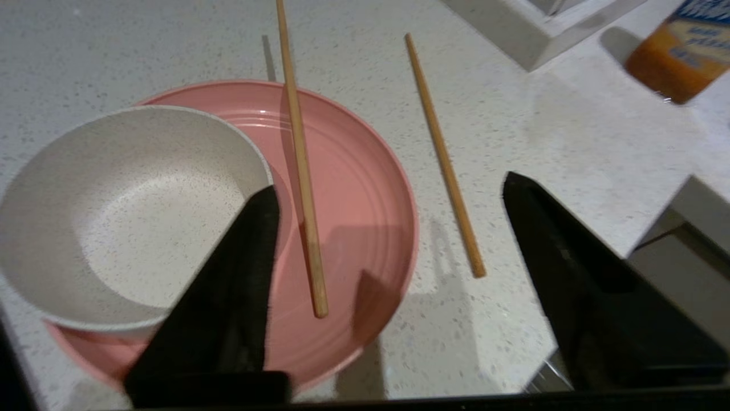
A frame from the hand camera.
<question>Estimate the camera's range to the spot at pixel (377,333). In centimeters, please.</question>
<answer>18.4 cm</answer>
<question>Estimate depth: the pink plate at (353,188). In centimeters, please.</question>
<answer>23.3 cm</answer>
<question>Say the depth of the spot at pixel (515,282). In centimeters, please.</question>
<answer>23.6 cm</answer>
<question>farther from camera: the cream bowl at (132,212) than the spot at pixel (279,57)? Reply YES or NO.</question>
<answer>NO</answer>
<question>How far into the scene is the spot at pixel (314,53), counting from the camera, in centimeters?</question>
<answer>30.8 cm</answer>
